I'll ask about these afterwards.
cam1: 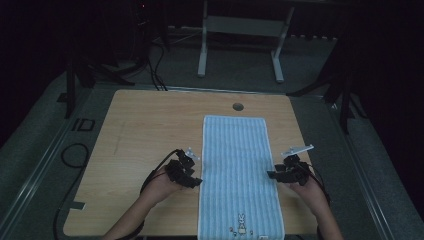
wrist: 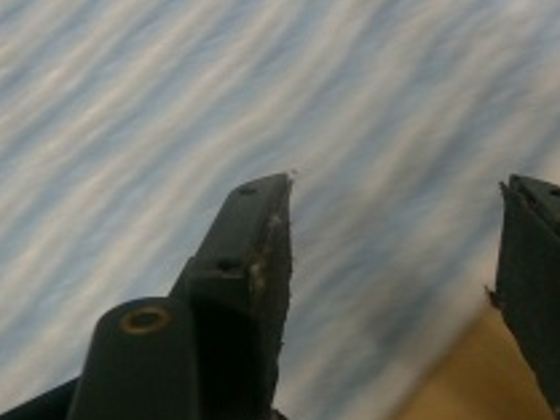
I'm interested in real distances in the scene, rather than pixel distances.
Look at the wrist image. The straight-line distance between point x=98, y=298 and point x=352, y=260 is 7 cm.
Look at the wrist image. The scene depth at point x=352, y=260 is 14 cm.
